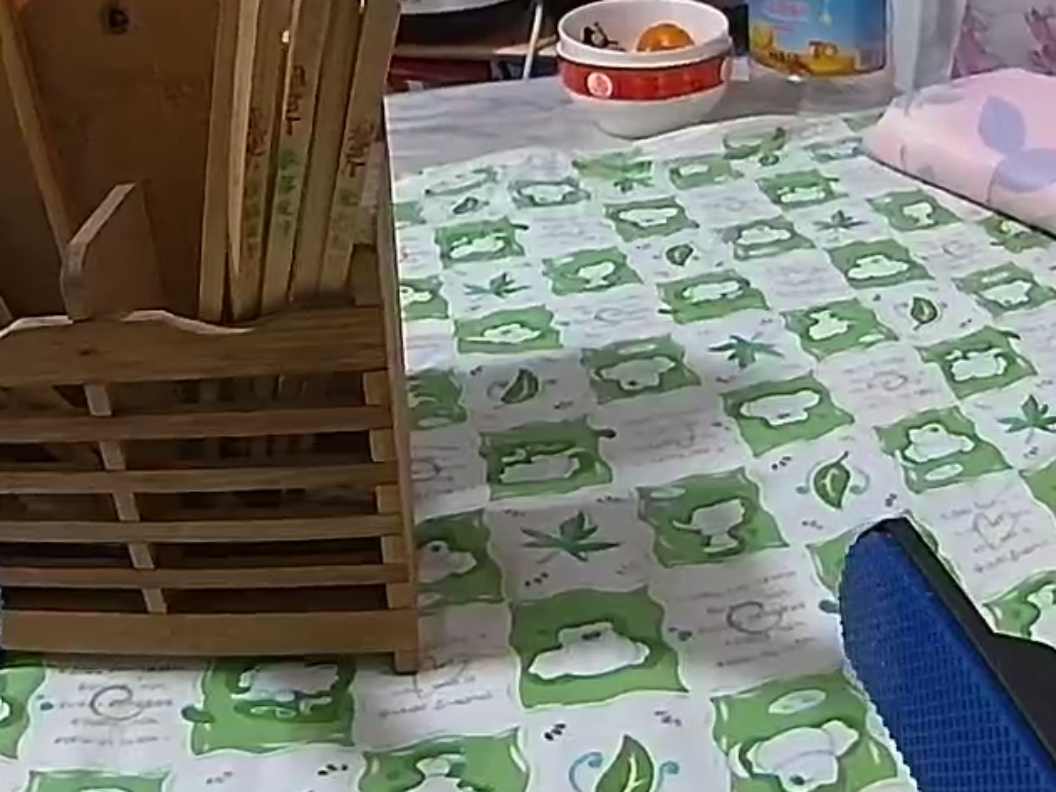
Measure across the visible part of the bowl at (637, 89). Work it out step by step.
Actual span ≈ 11.0 cm
Opposite edges: (559, 67), (727, 67)
Apparent span = 727 − 559 = 168 px
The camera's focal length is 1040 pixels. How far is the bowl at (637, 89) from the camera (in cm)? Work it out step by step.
Depth = focal length × actual span ÷ apparent span = 1040 × 11.0 ÷ 168 = 68.1 cm
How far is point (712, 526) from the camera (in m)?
0.313
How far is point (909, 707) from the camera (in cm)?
8.5
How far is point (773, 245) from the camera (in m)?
0.489
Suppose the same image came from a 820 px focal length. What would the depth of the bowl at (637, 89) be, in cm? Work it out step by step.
Depth = focal length × actual span ÷ apparent span = 820 × 11.0 ÷ 168 = 53.7 cm
